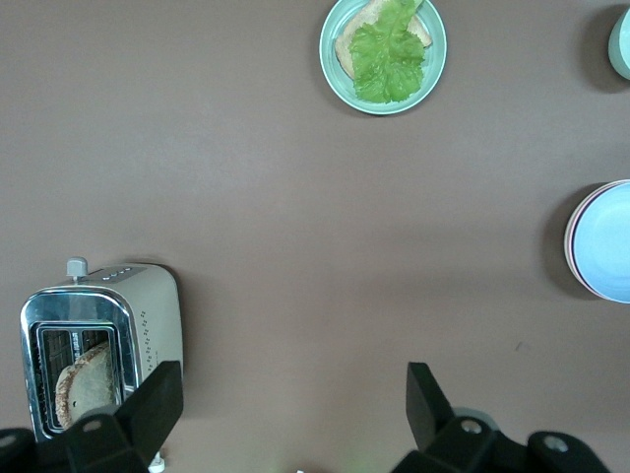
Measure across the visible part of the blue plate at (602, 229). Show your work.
Real span ≈ 16.9 cm
Edges: (601, 193), (601, 296)
Span in pixels = 296 − 193 = 103 px
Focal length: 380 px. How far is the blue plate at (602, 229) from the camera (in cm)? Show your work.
Depth = focal length × real span / span in pixels = 380 × 16.9 / 103 = 62.3 cm
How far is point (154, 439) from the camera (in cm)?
12.7
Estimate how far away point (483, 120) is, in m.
0.634
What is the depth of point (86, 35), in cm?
61.9
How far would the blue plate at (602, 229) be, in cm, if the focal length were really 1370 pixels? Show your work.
Depth = focal length × real span / span in pixels = 1370 × 16.9 / 103 = 224.8 cm
